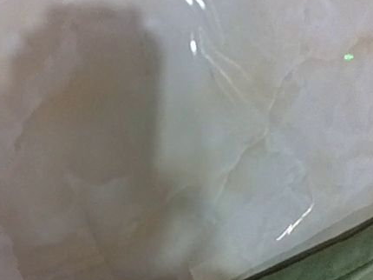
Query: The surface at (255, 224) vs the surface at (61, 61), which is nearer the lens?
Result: the surface at (61, 61)
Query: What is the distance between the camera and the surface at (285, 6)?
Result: 8.2 cm
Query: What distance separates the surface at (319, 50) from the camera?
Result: 8.9 cm
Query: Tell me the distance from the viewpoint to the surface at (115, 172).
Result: 7.6 cm
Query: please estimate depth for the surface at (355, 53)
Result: 9.5 cm
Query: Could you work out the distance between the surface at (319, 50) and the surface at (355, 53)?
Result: 2.0 cm
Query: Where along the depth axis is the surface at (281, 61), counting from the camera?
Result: 8.5 cm
